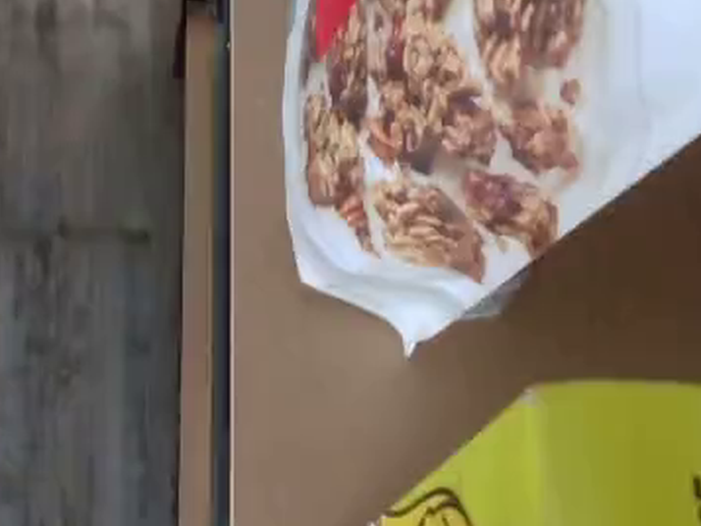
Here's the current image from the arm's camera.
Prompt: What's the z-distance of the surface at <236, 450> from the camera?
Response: Looks like 29.0 centimetres.

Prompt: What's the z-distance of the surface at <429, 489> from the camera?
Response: Looks like 18.3 centimetres.

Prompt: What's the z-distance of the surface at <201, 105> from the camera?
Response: Looks like 108.6 centimetres.

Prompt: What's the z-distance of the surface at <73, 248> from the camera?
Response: Looks like 108.5 centimetres.

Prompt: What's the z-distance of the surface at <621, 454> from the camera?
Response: Looks like 13.9 centimetres.

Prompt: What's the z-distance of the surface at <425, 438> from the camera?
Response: Looks like 29.9 centimetres.

